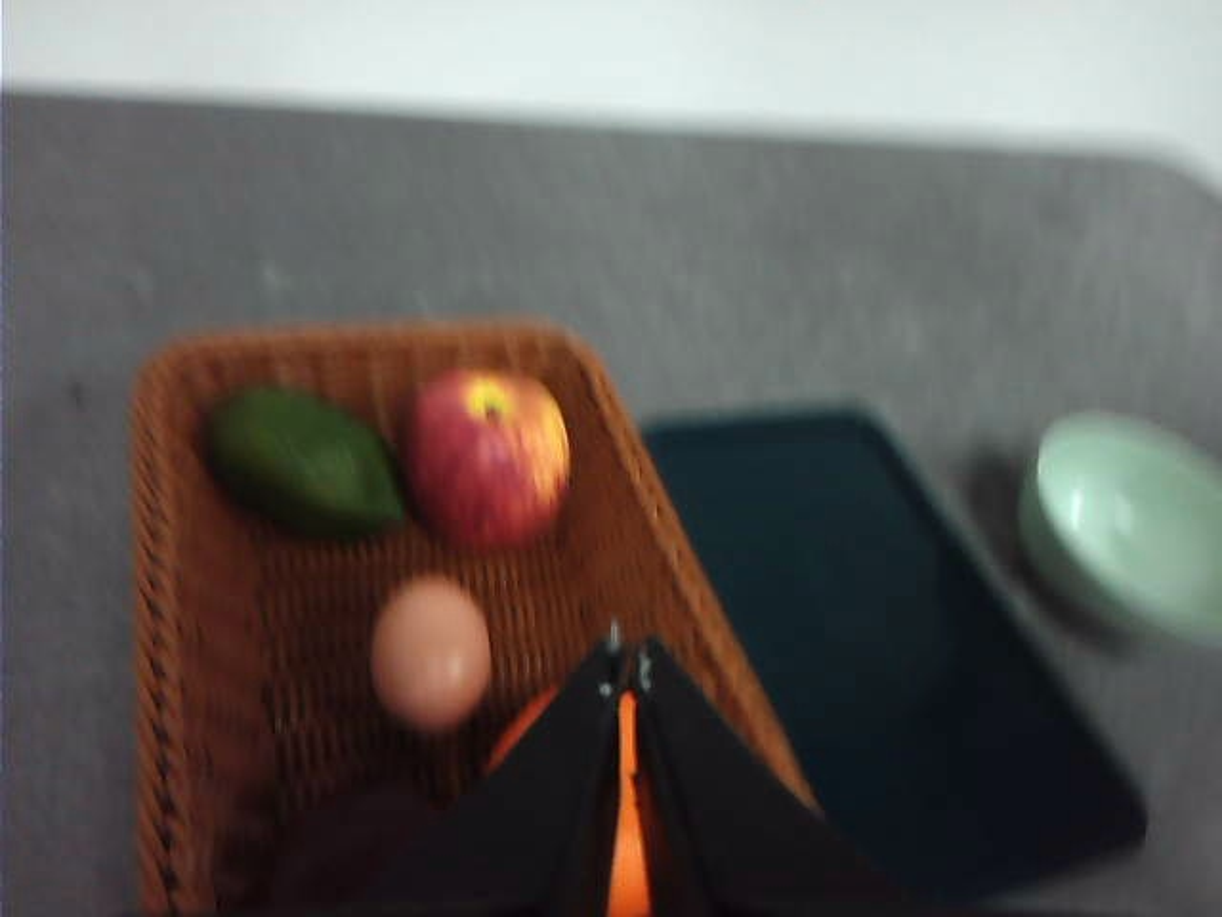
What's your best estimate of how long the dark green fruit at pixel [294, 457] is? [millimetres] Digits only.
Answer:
85
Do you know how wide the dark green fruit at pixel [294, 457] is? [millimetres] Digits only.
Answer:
51
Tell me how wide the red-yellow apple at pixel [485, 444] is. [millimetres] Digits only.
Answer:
68
